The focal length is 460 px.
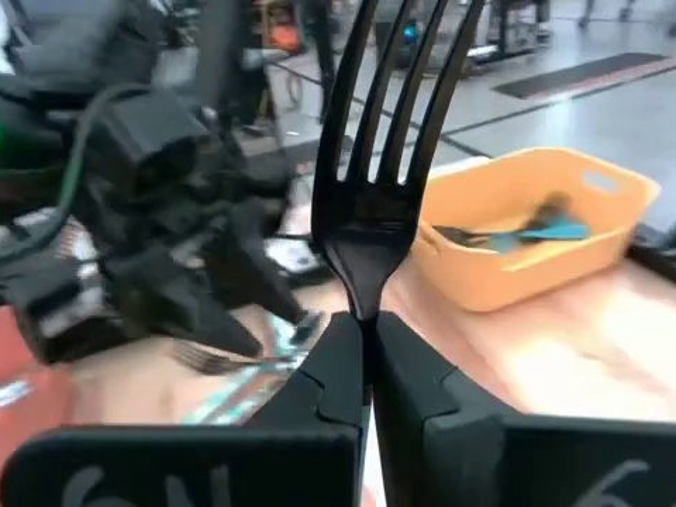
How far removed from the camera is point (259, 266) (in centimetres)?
26.0

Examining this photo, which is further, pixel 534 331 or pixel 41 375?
pixel 534 331

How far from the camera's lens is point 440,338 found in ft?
1.303

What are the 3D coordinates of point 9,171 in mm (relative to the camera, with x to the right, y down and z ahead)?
(-175, -44, 232)

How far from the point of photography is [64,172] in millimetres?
263

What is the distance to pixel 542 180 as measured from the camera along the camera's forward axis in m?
0.517

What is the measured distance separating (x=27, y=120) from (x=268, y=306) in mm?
169

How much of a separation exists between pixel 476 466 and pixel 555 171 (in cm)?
52.1

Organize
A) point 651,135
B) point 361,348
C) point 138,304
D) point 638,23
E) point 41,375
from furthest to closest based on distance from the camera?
point 638,23
point 651,135
point 41,375
point 138,304
point 361,348

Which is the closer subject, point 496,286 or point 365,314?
point 365,314

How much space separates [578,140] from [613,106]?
0.634 metres

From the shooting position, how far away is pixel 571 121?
9.896ft

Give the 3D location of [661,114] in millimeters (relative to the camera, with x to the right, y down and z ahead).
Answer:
(2005, -863, 2922)

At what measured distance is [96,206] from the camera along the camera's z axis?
252 millimetres

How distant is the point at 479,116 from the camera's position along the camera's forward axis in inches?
128.49

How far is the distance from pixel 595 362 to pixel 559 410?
0.059 m

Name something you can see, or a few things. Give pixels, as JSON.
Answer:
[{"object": "fork", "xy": [368, 155]}]

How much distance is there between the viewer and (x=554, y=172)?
0.507 meters
